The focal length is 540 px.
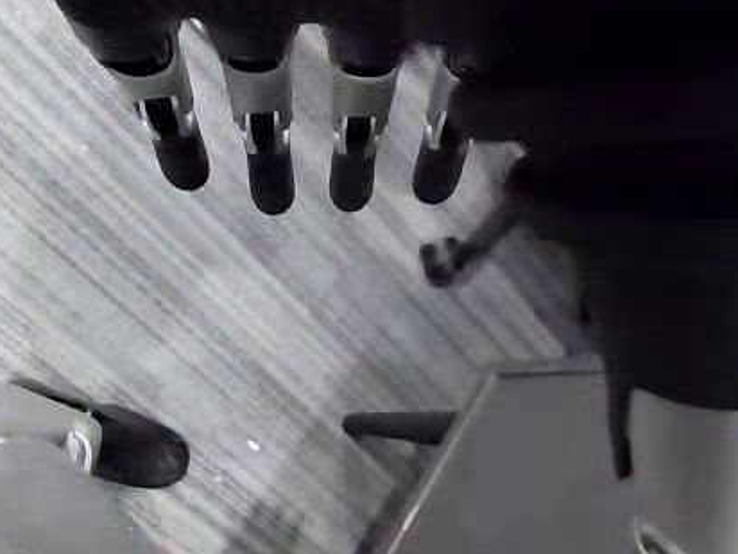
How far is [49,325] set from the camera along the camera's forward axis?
52.6cm

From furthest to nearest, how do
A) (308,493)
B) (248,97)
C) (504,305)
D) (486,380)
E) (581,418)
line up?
(504,305), (308,493), (486,380), (581,418), (248,97)

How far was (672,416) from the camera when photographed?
60mm

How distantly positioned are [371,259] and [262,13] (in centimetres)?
63.2

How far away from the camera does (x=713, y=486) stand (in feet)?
0.196

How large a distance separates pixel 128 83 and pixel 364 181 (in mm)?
86

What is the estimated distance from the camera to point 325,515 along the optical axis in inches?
24.96

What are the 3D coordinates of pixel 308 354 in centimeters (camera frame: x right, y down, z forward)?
(-7.3, 9.4, 64.8)

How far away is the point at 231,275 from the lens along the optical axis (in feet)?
2.021

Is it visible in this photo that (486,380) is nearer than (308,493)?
Yes

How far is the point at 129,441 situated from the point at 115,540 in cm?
37.9

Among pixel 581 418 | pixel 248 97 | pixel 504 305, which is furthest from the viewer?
pixel 504 305

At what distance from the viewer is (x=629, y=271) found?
5.3cm

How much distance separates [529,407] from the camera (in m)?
0.422

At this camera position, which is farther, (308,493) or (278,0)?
(308,493)

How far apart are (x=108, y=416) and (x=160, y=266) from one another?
0.525ft

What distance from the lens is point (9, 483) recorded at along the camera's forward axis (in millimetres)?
172

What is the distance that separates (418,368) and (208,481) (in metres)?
0.293

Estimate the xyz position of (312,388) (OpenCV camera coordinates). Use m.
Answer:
(-0.068, 0.134, 0.646)

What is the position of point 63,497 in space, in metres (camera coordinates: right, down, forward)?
(-0.103, 0.075, 0.183)

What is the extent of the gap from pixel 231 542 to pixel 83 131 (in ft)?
1.505

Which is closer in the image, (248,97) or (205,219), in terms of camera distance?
(248,97)

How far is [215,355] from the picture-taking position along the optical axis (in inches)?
23.47
